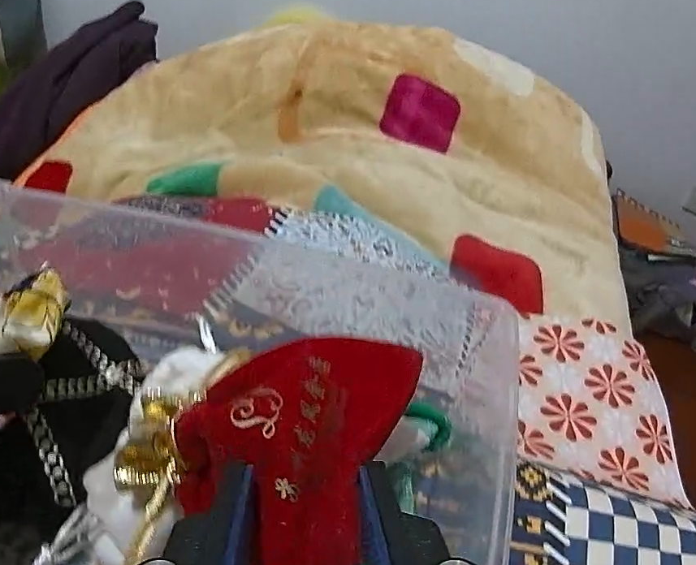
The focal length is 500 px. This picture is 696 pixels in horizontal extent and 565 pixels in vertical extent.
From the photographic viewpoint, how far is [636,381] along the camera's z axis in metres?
0.334

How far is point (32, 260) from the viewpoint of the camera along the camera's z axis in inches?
9.71

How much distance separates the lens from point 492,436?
14.7cm

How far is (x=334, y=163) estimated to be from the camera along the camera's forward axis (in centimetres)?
48.8

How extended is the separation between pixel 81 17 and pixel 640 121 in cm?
175.7

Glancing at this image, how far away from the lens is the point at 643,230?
3.776 ft

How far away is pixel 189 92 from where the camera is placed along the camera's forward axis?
2.001 feet

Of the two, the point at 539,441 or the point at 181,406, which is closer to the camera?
the point at 181,406

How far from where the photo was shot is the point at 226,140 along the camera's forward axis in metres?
0.572

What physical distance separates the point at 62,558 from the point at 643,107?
1577 mm

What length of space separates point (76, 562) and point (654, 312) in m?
1.319

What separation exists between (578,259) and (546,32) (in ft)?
3.276

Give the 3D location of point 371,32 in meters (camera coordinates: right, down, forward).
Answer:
(0.037, -0.334, 0.612)

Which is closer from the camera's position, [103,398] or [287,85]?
[103,398]

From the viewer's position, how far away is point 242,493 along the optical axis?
9.7cm

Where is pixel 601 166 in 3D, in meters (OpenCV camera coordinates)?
(0.343, -0.167, 0.609)

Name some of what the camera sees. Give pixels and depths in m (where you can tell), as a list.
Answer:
- floral cloth [31, 307]: 0.132 m
- red velvet pouch [307, 420]: 0.125 m
- patterned quilt [632, 550]: 0.181 m
- clear plastic box [486, 388]

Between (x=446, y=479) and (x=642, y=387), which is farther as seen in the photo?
(x=642, y=387)
